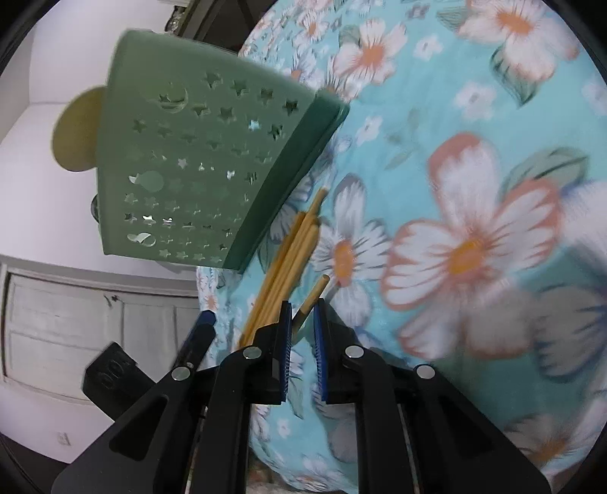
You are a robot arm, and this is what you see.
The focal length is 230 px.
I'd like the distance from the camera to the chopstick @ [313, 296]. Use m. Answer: 0.135 meters
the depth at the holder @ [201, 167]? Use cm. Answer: 14.7 centimeters
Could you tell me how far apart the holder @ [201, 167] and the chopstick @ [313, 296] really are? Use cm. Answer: 11.7 centimeters
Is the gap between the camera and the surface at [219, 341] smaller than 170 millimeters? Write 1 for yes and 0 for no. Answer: 0
